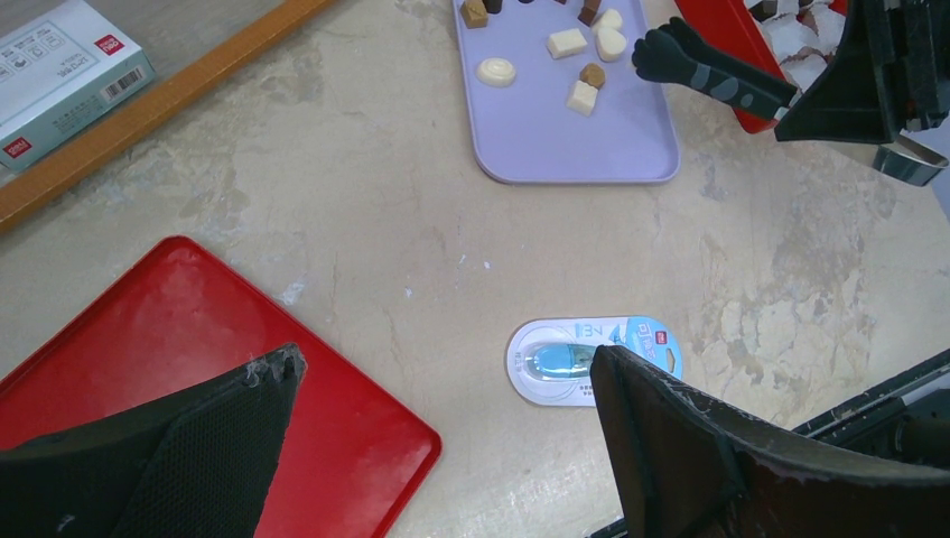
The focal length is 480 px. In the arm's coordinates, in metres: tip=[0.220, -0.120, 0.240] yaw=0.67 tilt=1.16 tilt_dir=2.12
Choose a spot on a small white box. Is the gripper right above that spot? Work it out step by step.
Small white box: at (74, 66)
Spot straight below the gripper: (388, 397)
Error right in the picture ≈ -0.219 m
Error up in the picture ≈ 0.198 m
Picture right, in the arm's axes = (cos(yaw), sin(yaw)) = (cos(0.67), sin(0.67)) = (0.784, 0.621)
Picture up, in the arm's axes = (-sin(yaw), cos(yaw)) = (-0.621, 0.784)
Move = error right * picture right + error up * picture up = -0.219 * (0.784, 0.621) + 0.198 * (-0.621, 0.784) = (-0.295, 0.019) m
New position = tip + move = (0.220, -0.120) + (-0.295, 0.019) = (-0.075, -0.101) m
Distance to move = sqrt((-0.295)^2 + 0.019^2) = 0.296 m
Lined up (within 0.02 m)? 0.296 >= 0.02, so no
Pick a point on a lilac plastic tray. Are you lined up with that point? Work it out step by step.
Lilac plastic tray: at (542, 145)
Spot straight below the gripper: (388, 397)
Error right in the picture ≈ 0.129 m
Error up in the picture ≈ 0.233 m
Picture right, in the arm's axes = (cos(yaw), sin(yaw)) = (cos(0.67), sin(0.67)) = (0.784, 0.621)
Picture up, in the arm's axes = (-sin(yaw), cos(yaw)) = (-0.621, 0.784)
Move = error right * picture right + error up * picture up = 0.129 * (0.784, 0.621) + 0.233 * (-0.621, 0.784) = (-0.044, 0.263) m
New position = tip + move = (0.220, -0.120) + (-0.044, 0.263) = (0.176, 0.143) m
Distance to move = sqrt((-0.044)^2 + 0.263^2) = 0.267 m
Lined up (within 0.02 m)? 0.267 >= 0.02, so no
